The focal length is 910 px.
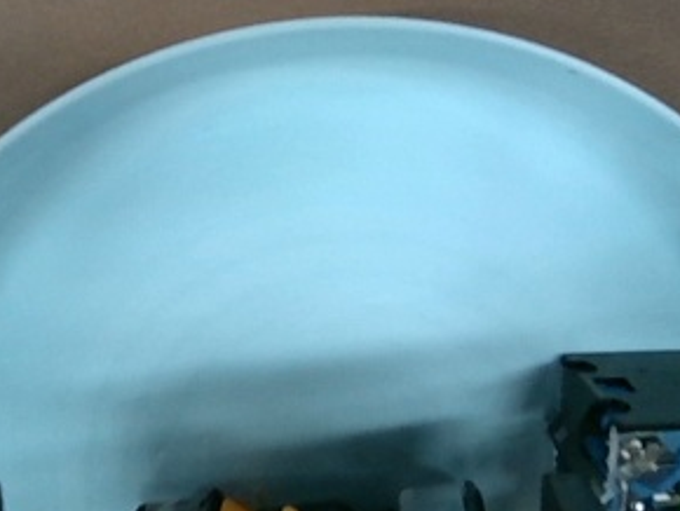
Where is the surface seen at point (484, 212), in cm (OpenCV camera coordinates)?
(2.6, -0.8, 16.6)

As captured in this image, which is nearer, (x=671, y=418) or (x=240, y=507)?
(x=671, y=418)

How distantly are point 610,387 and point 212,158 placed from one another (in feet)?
0.266

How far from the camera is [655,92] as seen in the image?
6.43 inches

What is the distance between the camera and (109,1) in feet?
0.503

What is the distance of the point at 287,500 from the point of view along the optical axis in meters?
0.185

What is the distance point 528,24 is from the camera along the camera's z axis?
0.158 metres

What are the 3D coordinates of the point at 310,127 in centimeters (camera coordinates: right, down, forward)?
(-0.5, -2.3, 15.9)

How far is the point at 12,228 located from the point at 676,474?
0.392 feet

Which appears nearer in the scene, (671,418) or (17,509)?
(671,418)

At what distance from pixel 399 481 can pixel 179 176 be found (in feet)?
0.244

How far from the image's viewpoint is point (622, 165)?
0.160 m

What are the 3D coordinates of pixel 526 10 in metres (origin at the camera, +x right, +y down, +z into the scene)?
(0.033, -0.043, 0.157)

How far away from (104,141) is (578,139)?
0.269ft

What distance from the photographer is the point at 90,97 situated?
140mm

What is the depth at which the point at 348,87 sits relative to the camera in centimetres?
15.6

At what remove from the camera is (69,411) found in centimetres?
17.6

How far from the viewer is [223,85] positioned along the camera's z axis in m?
0.152

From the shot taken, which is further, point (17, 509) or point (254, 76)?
point (17, 509)

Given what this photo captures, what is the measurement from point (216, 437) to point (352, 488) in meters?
0.029

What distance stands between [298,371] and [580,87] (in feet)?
0.244
